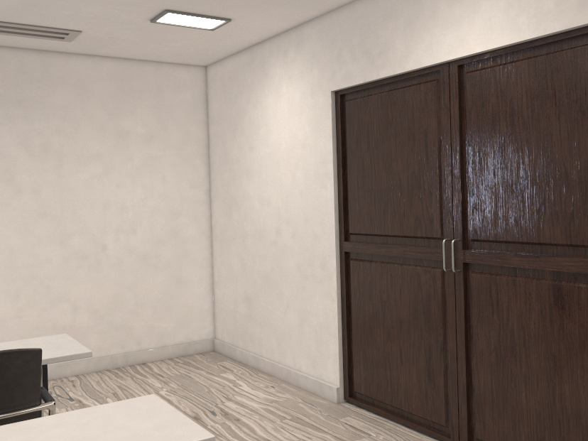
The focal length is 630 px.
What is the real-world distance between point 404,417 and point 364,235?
1268 mm

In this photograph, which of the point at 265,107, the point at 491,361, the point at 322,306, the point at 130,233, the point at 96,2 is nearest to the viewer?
the point at 491,361

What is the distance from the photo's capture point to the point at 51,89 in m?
5.70

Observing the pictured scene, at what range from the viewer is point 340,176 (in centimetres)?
469

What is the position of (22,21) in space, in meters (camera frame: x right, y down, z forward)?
(-2.03, -1.49, 4.75)

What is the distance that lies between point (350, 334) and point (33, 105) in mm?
3420

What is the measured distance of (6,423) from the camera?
2877 millimetres

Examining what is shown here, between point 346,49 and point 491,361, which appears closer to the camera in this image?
point 491,361

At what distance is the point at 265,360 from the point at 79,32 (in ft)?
10.4

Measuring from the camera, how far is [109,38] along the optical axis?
5.29 m

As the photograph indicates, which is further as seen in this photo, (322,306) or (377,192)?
(322,306)

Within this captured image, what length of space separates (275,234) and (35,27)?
2492mm

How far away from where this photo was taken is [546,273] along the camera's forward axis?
10.7 ft

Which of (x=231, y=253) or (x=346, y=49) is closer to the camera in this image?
(x=346, y=49)

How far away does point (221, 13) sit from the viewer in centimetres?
464

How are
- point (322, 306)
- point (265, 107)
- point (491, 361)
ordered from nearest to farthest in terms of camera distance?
point (491, 361) < point (322, 306) < point (265, 107)

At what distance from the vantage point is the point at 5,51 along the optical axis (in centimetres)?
549

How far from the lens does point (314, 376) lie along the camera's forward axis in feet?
16.6

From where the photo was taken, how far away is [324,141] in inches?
188

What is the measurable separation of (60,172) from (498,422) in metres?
4.24

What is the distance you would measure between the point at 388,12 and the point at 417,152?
0.95 metres

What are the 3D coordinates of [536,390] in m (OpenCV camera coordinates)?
(1.29, 0.90, 3.33)

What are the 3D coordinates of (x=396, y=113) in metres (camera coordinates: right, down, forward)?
(0.68, -0.71, 4.14)
